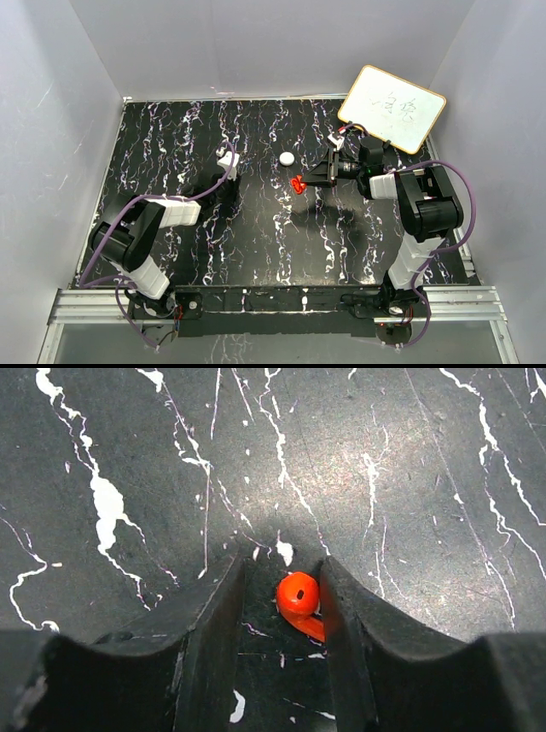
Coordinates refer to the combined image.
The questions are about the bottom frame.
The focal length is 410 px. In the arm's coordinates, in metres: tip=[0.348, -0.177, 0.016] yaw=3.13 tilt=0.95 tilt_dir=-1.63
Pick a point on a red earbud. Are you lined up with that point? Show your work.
Red earbud: pixel (296, 595)
Going straight down, the gripper lands at: (280, 565)
Offset right in the picture: about 0.004 m
Offset up in the picture: about -0.008 m
Picture right, in the arm's axes = (cos(yaw), sin(yaw)) = (cos(3.13), sin(3.13)) = (-1.000, 0.012)
Picture up, in the arm's axes = (-sin(yaw), cos(yaw)) = (-0.012, -1.000)
Move = offset right * picture right + offset up * picture up = 0.004 * (-1.000, 0.012) + (-0.008) * (-0.012, -1.000) = (-0.004, 0.008) m
New position = tip + move = (0.348, -0.177) + (-0.004, 0.008) = (0.344, -0.169) m
Distance to move = sqrt((-0.004)^2 + 0.008^2) = 0.009 m
Lined up (within 0.02 m)? 0.009 < 0.02, so yes
